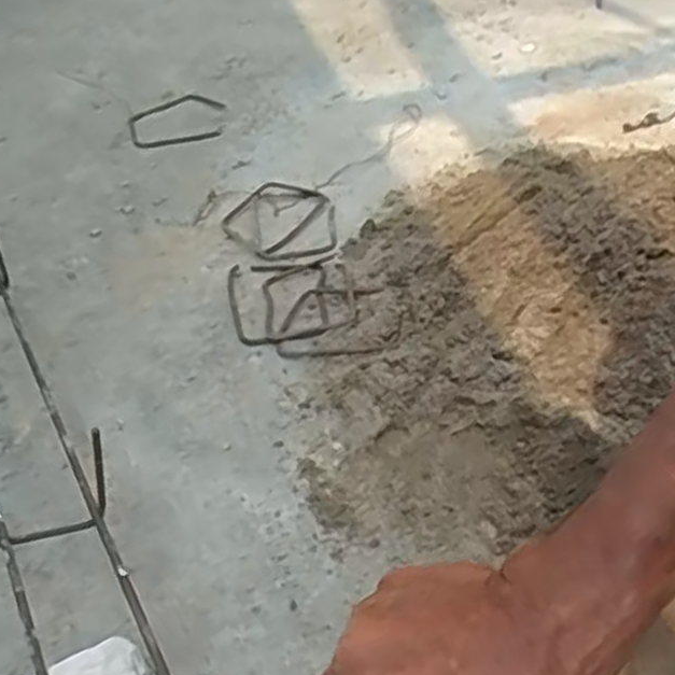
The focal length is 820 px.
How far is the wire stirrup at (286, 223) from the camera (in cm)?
77.7
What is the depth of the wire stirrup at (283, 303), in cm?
69.3
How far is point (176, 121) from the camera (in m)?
0.947
